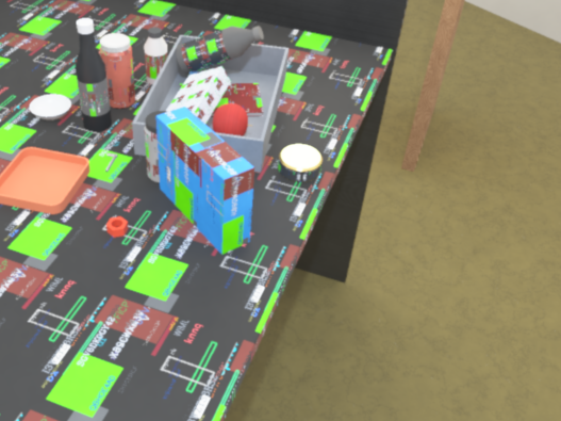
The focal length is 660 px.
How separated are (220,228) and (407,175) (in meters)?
1.838

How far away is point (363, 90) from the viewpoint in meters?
1.575

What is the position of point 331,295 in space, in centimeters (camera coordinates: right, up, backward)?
(17.4, -29.2, -226.6)

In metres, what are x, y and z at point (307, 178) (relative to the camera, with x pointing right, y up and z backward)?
(0.051, 0.062, -1.288)

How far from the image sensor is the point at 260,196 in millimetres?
1254

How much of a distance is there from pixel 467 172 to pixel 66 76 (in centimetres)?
186.4

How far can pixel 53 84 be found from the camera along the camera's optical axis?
1.497 metres

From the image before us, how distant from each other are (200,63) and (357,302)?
1.089 metres

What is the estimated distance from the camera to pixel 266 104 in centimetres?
149.1

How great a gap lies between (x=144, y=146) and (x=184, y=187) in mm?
207

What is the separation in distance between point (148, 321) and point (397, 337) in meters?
1.311

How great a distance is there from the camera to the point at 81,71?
1.280m

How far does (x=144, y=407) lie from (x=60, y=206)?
44.6 cm

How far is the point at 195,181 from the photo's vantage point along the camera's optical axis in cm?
110.7

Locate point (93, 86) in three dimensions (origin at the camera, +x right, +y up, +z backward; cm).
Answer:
(-37.4, 24.7, -130.0)

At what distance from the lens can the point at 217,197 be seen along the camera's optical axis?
41.77 inches

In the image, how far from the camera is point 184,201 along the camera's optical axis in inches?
46.26

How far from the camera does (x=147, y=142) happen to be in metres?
1.204
